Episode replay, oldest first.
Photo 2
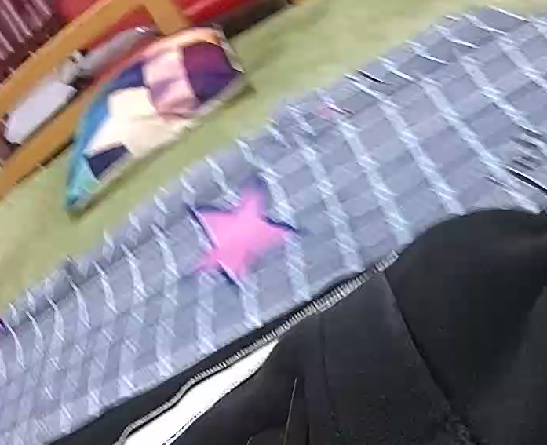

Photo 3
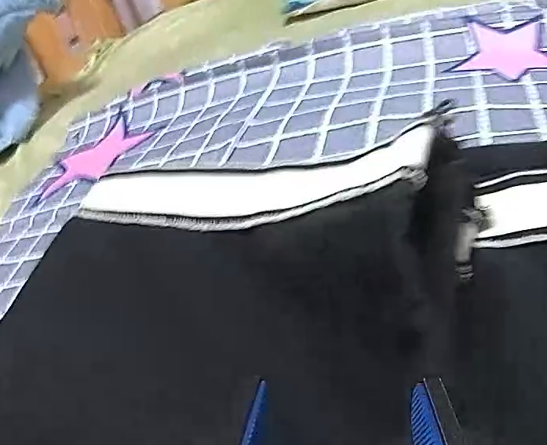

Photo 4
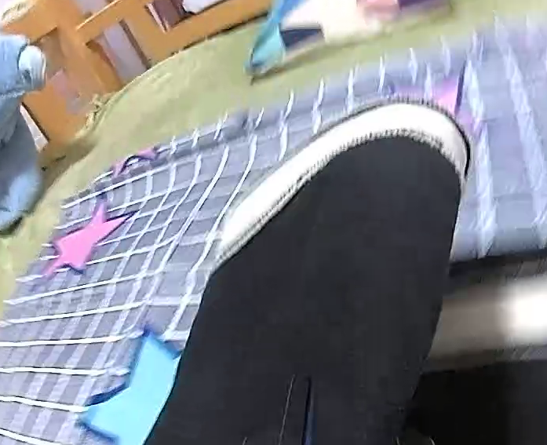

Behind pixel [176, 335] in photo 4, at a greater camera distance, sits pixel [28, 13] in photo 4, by 74.8 centimetres.
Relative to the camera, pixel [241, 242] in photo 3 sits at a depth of 26.3 centimetres.
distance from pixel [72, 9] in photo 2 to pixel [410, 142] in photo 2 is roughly 210.7 centimetres
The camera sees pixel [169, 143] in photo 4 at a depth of 71.0 centimetres.
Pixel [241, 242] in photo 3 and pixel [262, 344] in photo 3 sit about 7.0 centimetres from each other.
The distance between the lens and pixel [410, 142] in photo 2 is 40.0 centimetres.
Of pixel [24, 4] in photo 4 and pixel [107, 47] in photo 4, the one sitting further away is pixel [24, 4] in photo 4.
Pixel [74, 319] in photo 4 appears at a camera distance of 48.5 centimetres.
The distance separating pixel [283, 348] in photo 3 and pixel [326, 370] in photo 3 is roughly 2.4 centimetres.
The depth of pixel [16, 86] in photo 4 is 83.4 centimetres.
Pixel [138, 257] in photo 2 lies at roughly 49.4 centimetres from the camera.
